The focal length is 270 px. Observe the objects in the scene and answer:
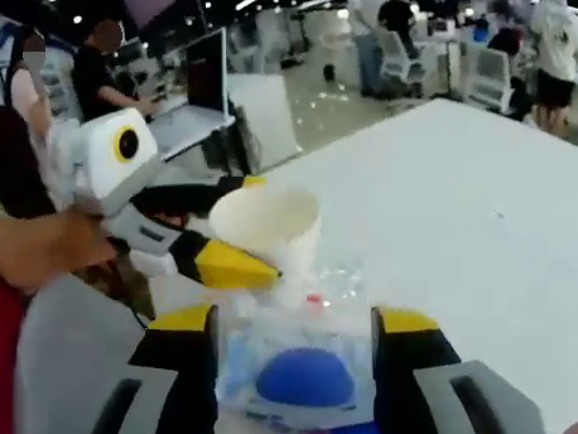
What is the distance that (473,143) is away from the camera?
610 mm

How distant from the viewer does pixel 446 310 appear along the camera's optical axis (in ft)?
0.989

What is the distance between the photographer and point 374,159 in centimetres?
64.1

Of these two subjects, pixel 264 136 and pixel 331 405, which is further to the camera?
pixel 264 136

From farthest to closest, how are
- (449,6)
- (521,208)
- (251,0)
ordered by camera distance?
(251,0)
(449,6)
(521,208)

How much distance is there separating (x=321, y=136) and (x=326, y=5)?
3333 millimetres

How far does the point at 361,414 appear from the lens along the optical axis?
213 mm

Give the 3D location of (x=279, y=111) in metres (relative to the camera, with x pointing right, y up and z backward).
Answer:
(-0.076, 0.828, -1.998)

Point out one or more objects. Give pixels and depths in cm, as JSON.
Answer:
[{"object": "cup", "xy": [268, 225], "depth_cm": 17.1}, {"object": "white table", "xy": [514, 246], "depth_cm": 33.5}]

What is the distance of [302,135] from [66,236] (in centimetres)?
278.5

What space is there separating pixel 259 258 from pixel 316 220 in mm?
42

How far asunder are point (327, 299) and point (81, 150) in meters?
0.320

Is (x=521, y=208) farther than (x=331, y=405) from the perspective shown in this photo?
Yes

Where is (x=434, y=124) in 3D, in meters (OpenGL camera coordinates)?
(0.479, 0.294, -0.747)

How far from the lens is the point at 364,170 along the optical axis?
1.990 ft

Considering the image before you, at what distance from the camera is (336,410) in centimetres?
22.8

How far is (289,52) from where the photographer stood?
4613mm

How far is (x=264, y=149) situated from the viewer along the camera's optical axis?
210.1 centimetres
